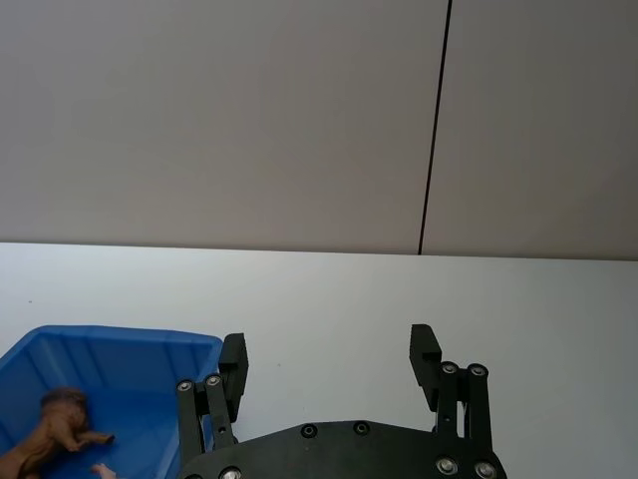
[request] How far back from the lens is the brown doll at x=55, y=439 (millimeters)?
[reply] 301 mm.
[request] Along the viewing direction, how far away is the spot at pixel x=624, y=243 (millimeters)?
[reply] 537 mm.
[request] Work out how far the spot at pixel x=64, y=339 is from the camera's viewpoint. (Unit: millimeters)
[reply] 346 mm.
[request] The spot at pixel x=568, y=219 and the spot at pixel x=624, y=243: distance (millimeters)?
[reply] 91 mm.
